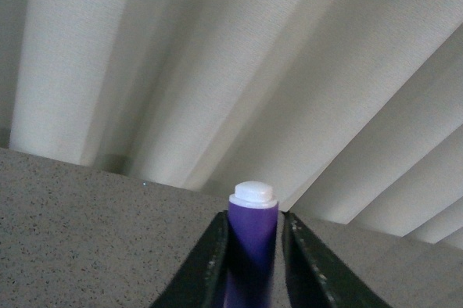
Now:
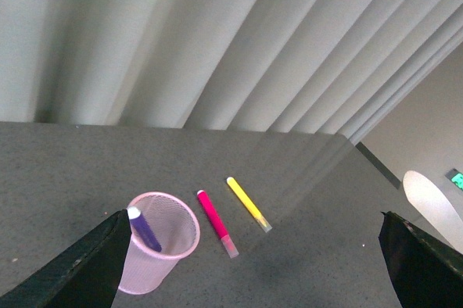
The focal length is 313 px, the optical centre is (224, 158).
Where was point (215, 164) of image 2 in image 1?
hidden
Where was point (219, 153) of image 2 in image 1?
hidden
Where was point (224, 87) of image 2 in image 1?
[359, 164]
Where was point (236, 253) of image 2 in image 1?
out of view
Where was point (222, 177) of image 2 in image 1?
hidden
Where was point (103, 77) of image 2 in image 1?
[193, 120]
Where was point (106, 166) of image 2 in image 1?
[165, 254]
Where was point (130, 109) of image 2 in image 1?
[221, 173]
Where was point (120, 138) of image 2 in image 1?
[197, 211]
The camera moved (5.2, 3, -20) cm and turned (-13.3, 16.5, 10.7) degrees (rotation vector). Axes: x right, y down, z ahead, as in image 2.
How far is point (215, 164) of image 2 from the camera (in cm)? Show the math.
Match in image 1: hidden, so can't triangulate
Depth ≈ 67.9 cm
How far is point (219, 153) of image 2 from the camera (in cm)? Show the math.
Match in image 1: hidden, so can't triangulate
Depth ≈ 72.0 cm
